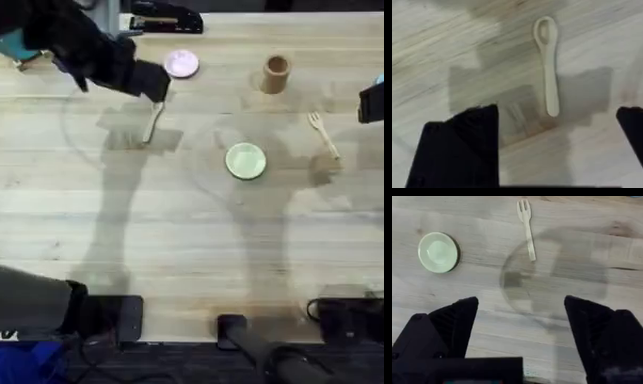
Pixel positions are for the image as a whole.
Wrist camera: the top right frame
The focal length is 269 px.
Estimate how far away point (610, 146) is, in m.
0.325
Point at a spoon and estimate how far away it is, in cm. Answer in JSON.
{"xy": [547, 62], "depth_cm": 29.9}
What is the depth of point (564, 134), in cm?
31.9
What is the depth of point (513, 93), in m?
0.306
